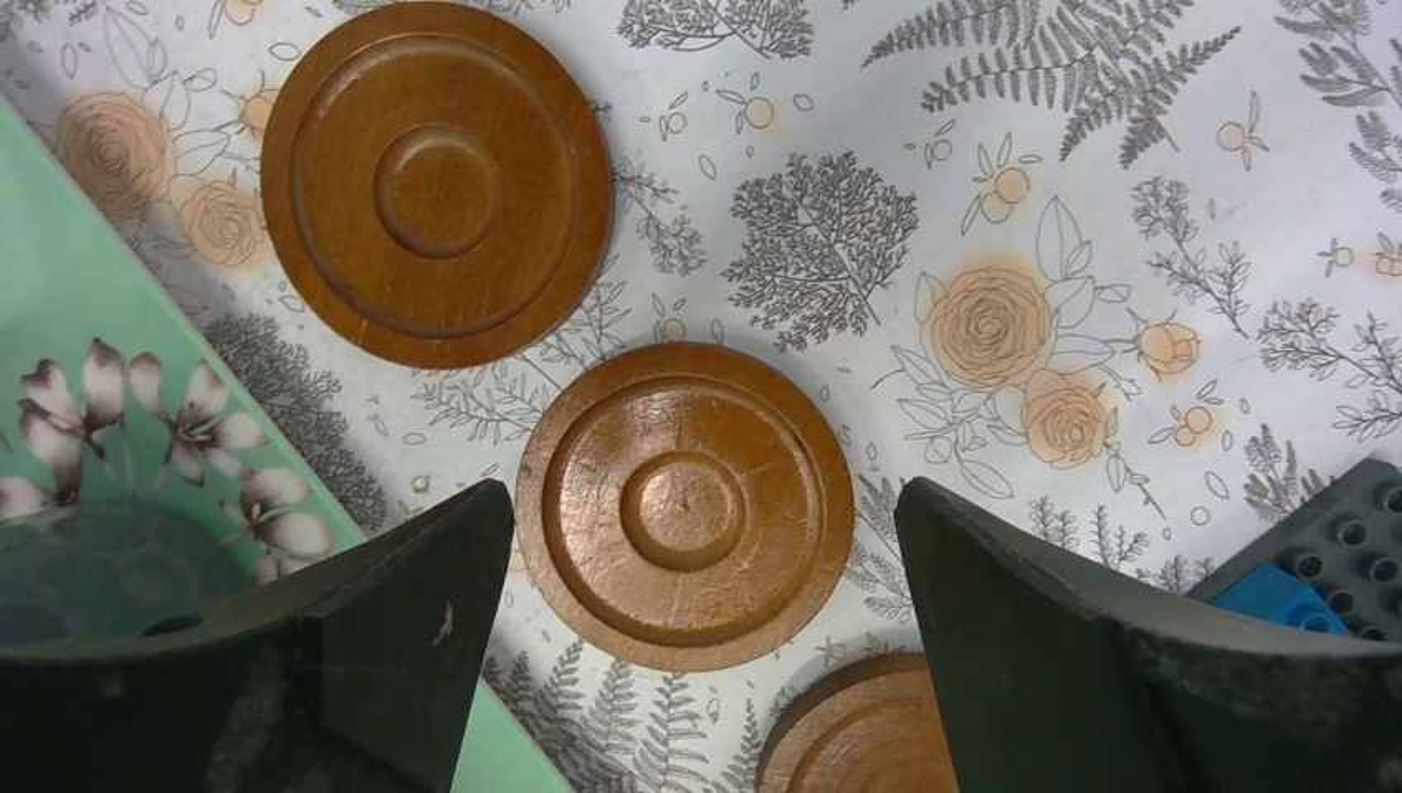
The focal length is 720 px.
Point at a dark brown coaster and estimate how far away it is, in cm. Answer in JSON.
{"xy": [440, 205], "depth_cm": 22.4}
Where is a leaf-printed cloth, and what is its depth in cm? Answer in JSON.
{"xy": [1024, 210], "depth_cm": 22.1}
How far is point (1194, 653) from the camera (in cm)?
5.9
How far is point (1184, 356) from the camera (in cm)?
22.6
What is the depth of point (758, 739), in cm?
25.3
